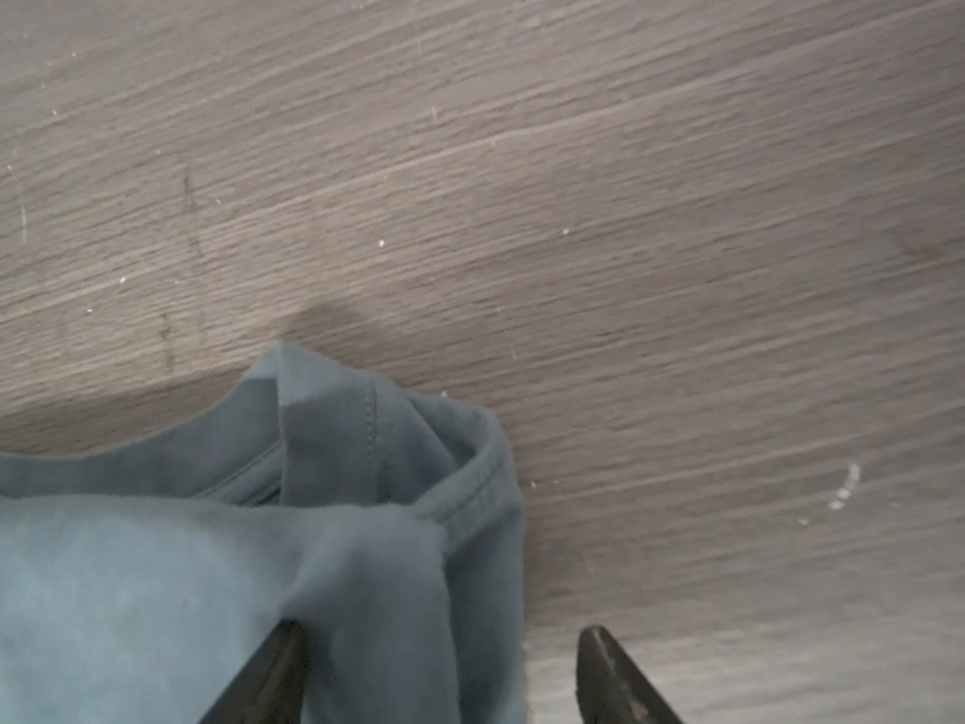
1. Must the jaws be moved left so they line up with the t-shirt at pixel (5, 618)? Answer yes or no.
Yes
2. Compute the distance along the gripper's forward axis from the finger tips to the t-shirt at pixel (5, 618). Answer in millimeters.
19 millimeters
